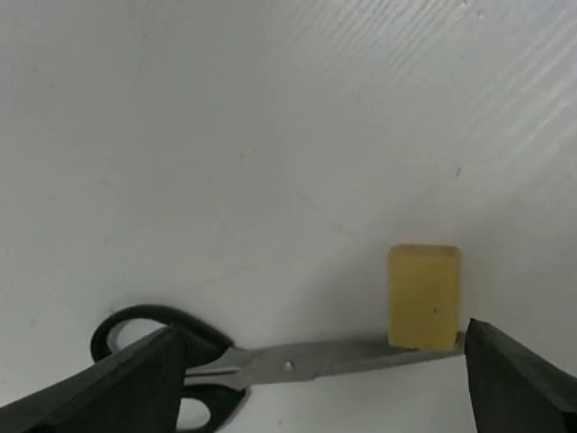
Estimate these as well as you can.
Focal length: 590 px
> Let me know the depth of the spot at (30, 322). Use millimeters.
About 272 mm
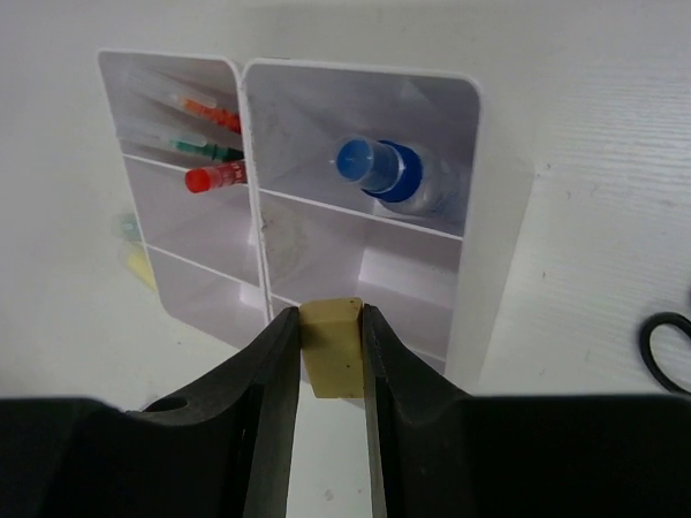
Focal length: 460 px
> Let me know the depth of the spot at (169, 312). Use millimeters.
About 293 mm
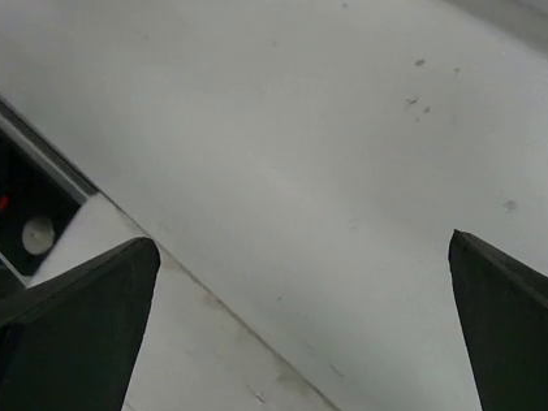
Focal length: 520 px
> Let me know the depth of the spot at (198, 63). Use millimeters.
About 389 mm
